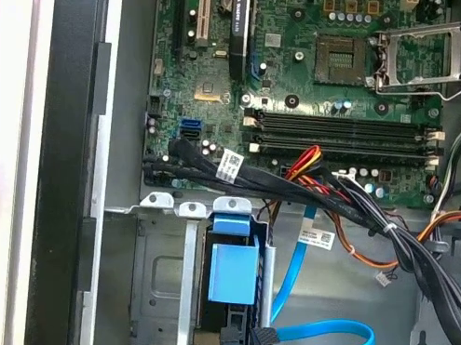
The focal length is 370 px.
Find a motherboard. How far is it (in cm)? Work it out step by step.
Pixel: (266, 61)
Opposite edges: (152, 75), (433, 92)
Size in the image = sqrt((433 - 152)^2 + (92 - 75)^2) = 282 px
Real size: about 22.8 cm
Distance = focal length * real size / size in the image = 370 * 22.8 / 282 = 29.9 cm
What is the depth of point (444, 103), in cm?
31.6
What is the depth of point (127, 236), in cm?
29.2
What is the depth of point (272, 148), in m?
0.282
